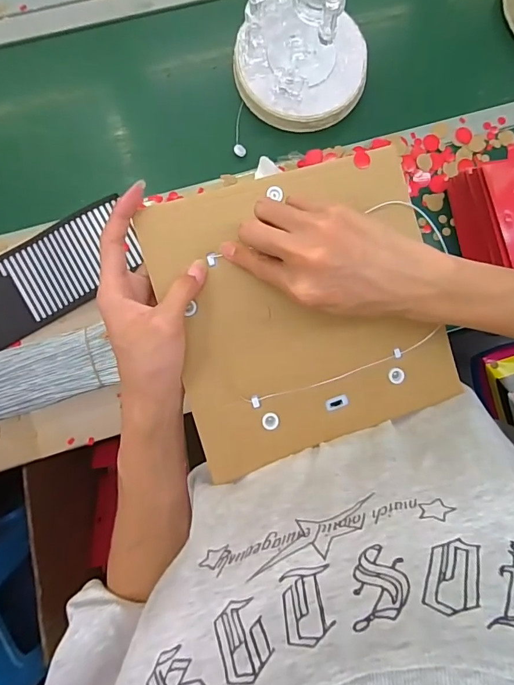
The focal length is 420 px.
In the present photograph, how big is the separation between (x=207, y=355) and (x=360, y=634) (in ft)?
0.67

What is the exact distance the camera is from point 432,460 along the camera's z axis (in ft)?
0.88

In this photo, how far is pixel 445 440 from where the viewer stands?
28.7cm

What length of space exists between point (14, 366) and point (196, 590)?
0.52m

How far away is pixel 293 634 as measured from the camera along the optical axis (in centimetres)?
19.3

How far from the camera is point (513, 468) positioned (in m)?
0.24

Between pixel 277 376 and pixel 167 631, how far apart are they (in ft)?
0.57

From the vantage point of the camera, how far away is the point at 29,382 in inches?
25.57

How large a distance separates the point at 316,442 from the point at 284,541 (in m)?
0.12

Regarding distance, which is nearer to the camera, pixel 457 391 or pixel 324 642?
pixel 324 642

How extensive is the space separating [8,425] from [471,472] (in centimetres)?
66.3

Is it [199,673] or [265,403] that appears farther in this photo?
[265,403]

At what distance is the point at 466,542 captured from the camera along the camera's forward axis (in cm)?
20.3

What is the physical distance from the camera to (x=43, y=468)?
0.99 meters

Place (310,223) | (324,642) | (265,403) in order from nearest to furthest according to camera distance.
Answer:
(324,642), (310,223), (265,403)

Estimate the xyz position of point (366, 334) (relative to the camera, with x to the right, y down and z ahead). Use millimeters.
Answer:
(93, -9, 348)

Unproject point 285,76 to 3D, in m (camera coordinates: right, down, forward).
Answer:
(0.042, -0.387, 0.570)

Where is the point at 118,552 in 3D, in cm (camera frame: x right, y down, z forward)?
(-10.6, 16.2, 37.5)

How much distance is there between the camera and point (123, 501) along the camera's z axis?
0.36 m

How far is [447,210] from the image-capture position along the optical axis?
0.65 m

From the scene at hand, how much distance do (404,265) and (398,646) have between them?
0.634ft

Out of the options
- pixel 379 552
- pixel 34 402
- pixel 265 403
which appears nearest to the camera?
pixel 379 552

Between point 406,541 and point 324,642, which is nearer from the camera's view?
point 324,642
